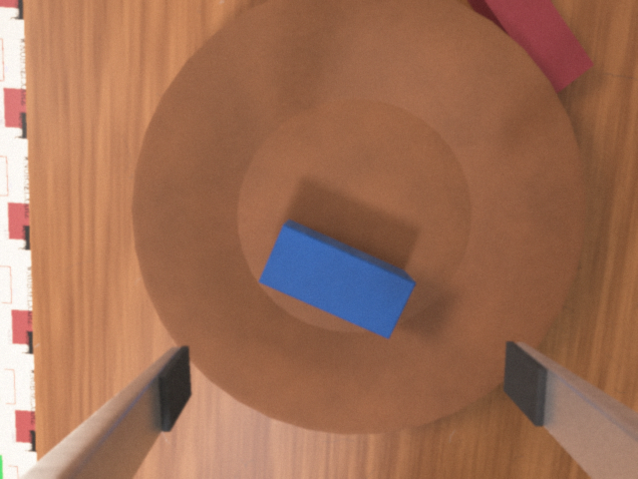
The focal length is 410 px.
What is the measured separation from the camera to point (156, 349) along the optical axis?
228 mm

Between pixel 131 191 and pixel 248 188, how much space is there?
63 millimetres

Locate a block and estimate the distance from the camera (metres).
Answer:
[539,36], 0.193 metres

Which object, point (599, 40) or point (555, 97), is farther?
point (599, 40)

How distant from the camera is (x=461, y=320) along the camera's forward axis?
21.3cm

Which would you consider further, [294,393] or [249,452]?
[249,452]

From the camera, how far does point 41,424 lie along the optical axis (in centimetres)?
23.4

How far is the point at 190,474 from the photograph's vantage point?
237mm

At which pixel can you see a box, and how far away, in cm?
(337, 278), 18.7 cm

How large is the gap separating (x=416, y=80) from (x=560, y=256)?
0.109 meters

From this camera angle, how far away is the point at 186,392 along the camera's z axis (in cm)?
11.3

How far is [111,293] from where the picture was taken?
0.735 ft

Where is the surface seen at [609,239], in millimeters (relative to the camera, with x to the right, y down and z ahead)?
(153, 0, 217)

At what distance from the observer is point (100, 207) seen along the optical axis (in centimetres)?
21.8

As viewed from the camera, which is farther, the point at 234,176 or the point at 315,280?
the point at 234,176

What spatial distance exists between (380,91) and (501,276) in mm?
111

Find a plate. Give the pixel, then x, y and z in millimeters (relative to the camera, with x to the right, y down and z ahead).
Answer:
(375,174), at (29, -33, 210)

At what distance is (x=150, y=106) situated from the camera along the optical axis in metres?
0.211

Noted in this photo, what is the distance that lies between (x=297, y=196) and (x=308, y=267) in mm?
44

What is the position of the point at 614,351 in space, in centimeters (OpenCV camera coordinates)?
(16.1, 6.1, 22.4)
